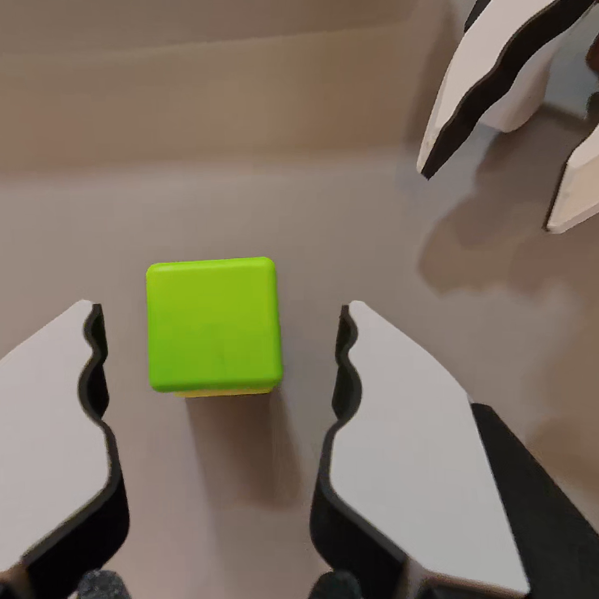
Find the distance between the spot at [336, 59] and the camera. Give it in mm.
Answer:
261 mm
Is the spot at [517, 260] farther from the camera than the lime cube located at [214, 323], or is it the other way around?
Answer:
the spot at [517, 260]
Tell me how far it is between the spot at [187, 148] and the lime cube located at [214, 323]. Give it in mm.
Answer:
137 mm
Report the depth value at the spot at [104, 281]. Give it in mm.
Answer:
220 mm
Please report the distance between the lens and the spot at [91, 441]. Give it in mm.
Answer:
74 mm
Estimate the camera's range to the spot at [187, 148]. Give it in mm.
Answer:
240 mm
